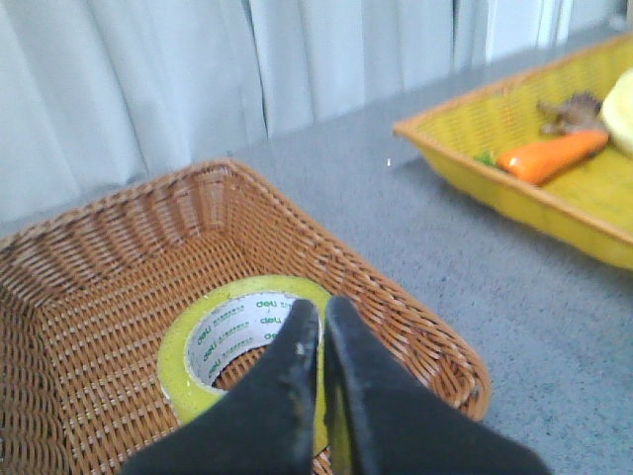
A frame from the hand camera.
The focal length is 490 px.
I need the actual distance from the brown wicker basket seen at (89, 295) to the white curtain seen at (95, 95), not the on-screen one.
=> 23.7 centimetres or so.
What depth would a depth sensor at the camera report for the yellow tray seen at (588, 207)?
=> Depth: 44.7 centimetres.
